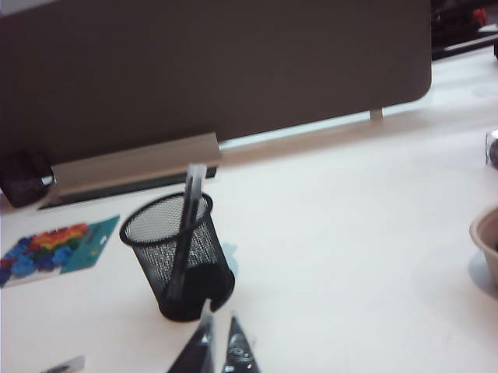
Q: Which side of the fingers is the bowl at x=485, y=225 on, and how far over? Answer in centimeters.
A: right: 20.5 centimeters
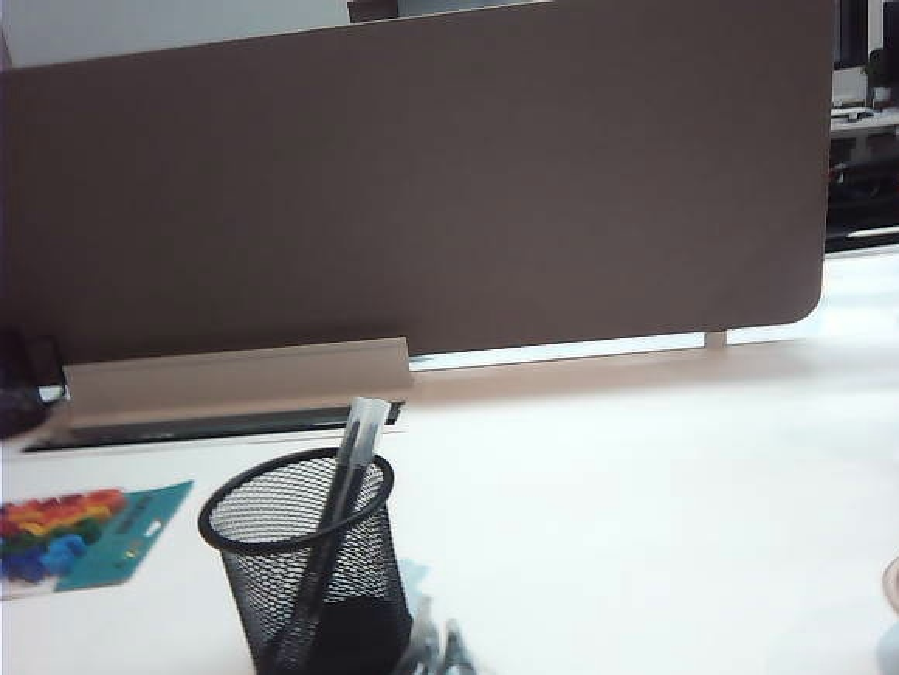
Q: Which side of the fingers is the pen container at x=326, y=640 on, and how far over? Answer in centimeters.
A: left: 7.7 centimeters
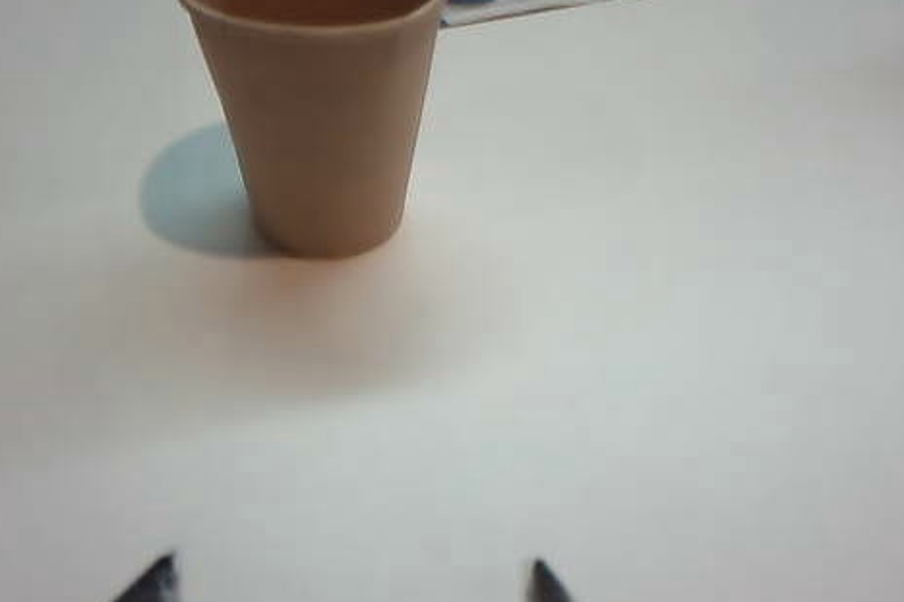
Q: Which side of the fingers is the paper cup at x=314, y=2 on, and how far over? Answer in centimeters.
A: left: 3.2 centimeters
